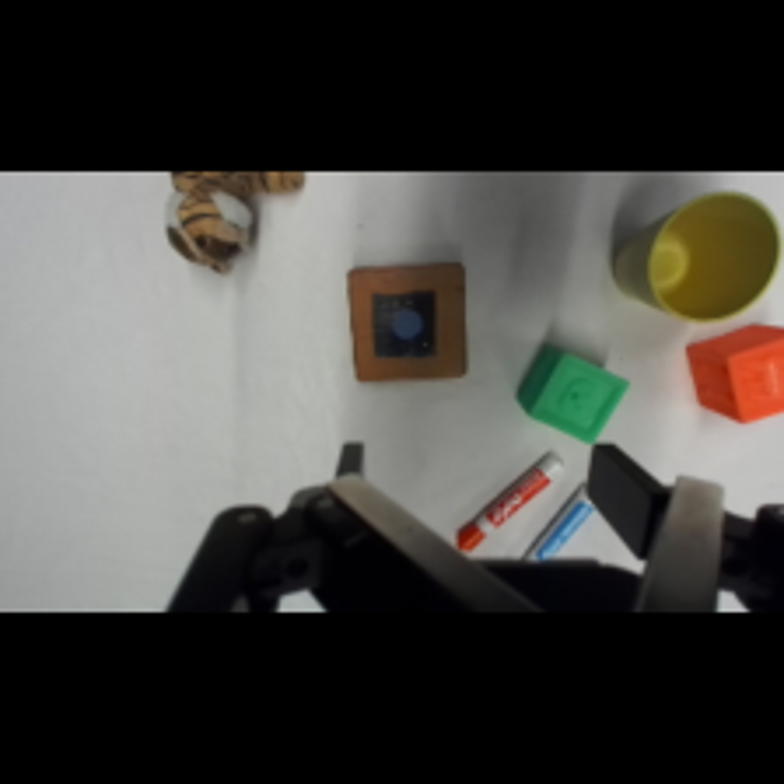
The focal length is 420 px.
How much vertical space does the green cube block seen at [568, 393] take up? Approx. 4.8 cm.
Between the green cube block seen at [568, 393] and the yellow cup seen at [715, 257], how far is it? Approx. 14.6 cm.
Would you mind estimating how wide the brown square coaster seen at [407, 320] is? Approx. 8.4 cm.
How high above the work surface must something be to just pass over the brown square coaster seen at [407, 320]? Approx. 3.7 cm.
